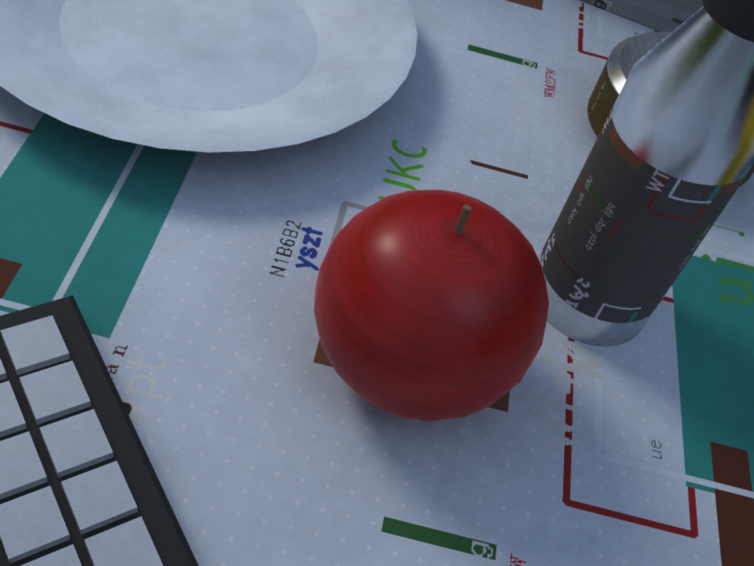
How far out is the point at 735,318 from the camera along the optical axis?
37.5 cm

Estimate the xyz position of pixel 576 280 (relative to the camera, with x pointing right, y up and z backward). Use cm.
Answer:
(7.3, 0.1, -33.2)

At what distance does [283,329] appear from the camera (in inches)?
12.85

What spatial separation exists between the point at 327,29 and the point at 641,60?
0.191 m

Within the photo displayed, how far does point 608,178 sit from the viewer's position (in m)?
0.303

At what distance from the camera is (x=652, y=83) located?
0.280m

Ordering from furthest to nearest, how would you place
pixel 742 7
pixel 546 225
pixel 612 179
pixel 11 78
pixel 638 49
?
pixel 638 49 → pixel 546 225 → pixel 11 78 → pixel 612 179 → pixel 742 7

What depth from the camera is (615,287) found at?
1.067 ft

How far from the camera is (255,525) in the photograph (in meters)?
0.277

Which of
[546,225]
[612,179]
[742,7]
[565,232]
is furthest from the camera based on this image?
[546,225]

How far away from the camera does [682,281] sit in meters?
0.383

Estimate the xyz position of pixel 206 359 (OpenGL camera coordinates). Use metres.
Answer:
(-0.058, -0.026, -0.312)

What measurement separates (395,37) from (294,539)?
9.66 inches

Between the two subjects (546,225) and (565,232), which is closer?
(565,232)

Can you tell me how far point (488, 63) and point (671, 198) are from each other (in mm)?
191

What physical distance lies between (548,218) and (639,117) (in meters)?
0.111

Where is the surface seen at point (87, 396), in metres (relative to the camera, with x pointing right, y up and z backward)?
(-0.087, -0.034, -0.275)

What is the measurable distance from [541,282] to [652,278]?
0.190ft

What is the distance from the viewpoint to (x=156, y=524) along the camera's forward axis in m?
0.256

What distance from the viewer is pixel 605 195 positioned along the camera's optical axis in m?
0.306

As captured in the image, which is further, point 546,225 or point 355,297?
point 546,225

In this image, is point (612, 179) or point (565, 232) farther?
point (565, 232)

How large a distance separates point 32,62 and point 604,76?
0.252 meters
